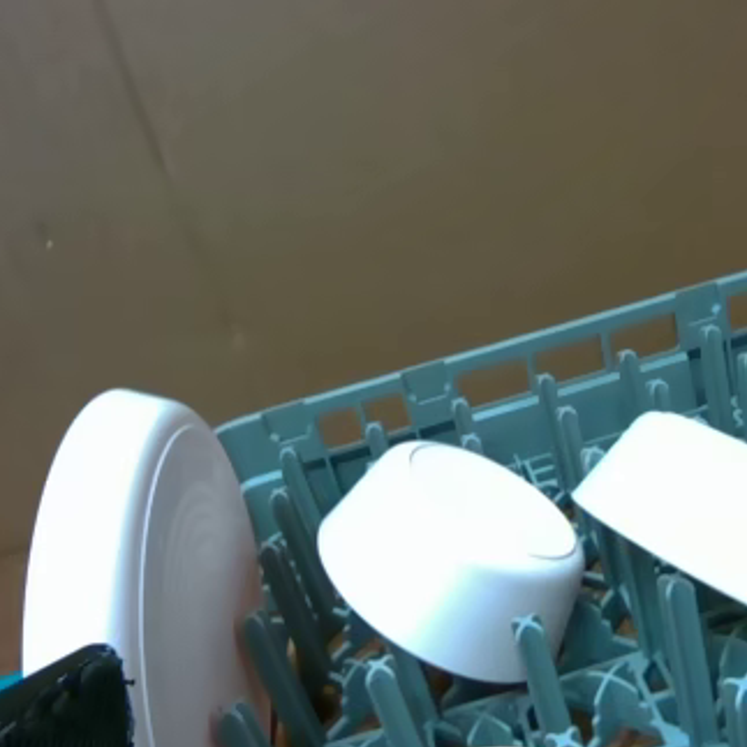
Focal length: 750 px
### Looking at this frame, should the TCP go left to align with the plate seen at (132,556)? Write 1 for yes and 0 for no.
1

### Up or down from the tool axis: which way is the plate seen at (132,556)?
Move down.

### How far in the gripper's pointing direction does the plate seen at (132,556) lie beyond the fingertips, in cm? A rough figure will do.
I'd say 12 centimetres.

